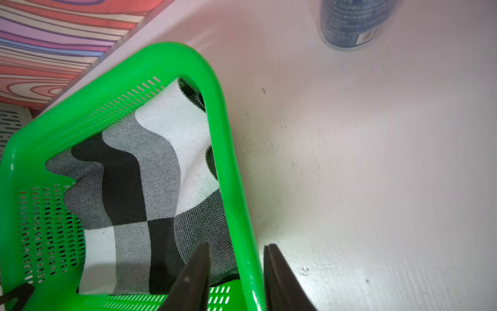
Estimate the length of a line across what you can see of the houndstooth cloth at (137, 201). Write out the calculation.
Real size ~ 21.0 cm
Edge pixels: (121, 120), (156, 293)
Apparent size = sqrt((156 - 121)**2 + (293 - 120)**2) = 177 px
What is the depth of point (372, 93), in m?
0.17
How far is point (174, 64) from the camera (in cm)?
14.6
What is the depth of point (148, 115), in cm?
19.0
